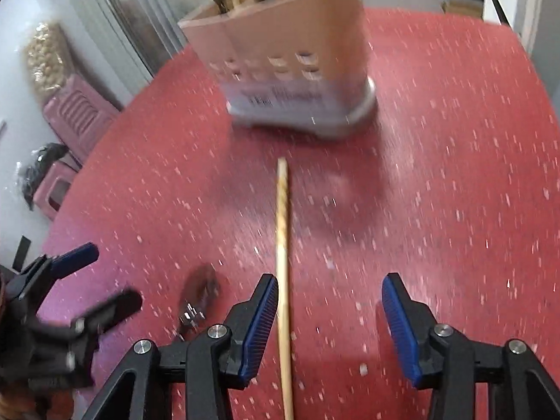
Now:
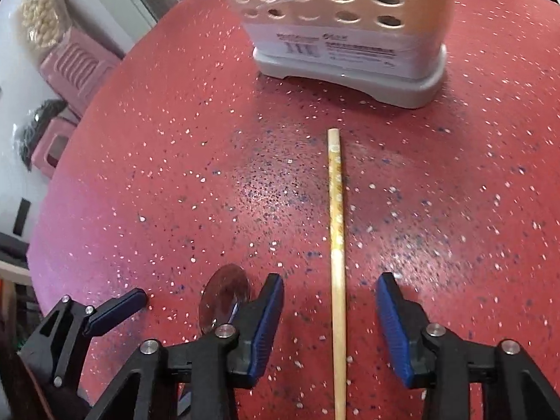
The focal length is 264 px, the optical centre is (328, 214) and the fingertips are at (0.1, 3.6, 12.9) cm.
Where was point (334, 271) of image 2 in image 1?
[279, 264]
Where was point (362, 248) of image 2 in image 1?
[303, 247]
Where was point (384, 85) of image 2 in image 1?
[321, 123]
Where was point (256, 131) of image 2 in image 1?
[229, 167]
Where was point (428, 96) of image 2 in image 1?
[358, 127]
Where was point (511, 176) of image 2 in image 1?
[432, 180]
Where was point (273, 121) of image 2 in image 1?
[242, 159]
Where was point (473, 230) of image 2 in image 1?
[395, 227]
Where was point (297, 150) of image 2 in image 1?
[259, 179]
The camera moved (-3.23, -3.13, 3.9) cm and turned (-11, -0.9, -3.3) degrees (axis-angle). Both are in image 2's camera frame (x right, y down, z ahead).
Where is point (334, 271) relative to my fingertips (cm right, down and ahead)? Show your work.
In image 1: (279, 264)
Lens distortion: small
With the camera's turn undone = (279, 264) rotated by (11, 0.9, 3.3) degrees = (283, 210)
Shift in y = 210 − 271 = -61 px
Pixels from centre = 210 − 214 = -4 px
Depth = (focal length × move down − pixels from centre × move ahead) / shift = (264 × (-3.13) − (-4) × 3.9) / (-61) = (-826.32 − (-15.6)) / (-61) = -810.72 / (-61) = 13.3 cm
Right of the camera = (x − centre x) × depth / focal length = (334 − 328) × 13.3 / 264 = 0.3 cm
Down from the camera = (y − centre y) × depth / focal length = (271 − 214) × 13.3 / 264 = 2.9 cm
Offset = (right, down, depth) − fingertips = (0.3, 2.9, 13.3) − (0.1, 3.6, 12.9) = (0.2, -0.7, 0.4) cm
Would closing now pinch that exact spot? maybe
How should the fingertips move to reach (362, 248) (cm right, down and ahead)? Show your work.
In image 1: (303, 247)
Lens distortion: small
With the camera's turn undone = (303, 247) rotated by (11, 0.9, 3.3) degrees = (307, 195)
Shift in x = 307 − 362 = -55 px
Pixels from centre = 307 − 328 = -21 px
Depth = (focal length × move right − pixels from centre × move ahead) / shift = (264 × (-3.23) − (-21) × 3.9) / (-55) = (-852.72 − (-81.9)) / (-55) = -770.82 / (-55) = 14.0 cm
Right of the camera = (x − centre x) × depth / focal length = (362 − 328) × 14.0 / 264 = 1.8 cm
Down from the camera = (y − centre y) × depth / focal length = (248 − 214) × 14.0 / 264 = 1.8 cm
Offset = (right, down, depth) − fingertips = (1.8, 1.8, 14.0) − (0.1, 3.6, 12.9) = (1.7, -1.8, 1.1) cm
Would closing now pinch that exact spot? no
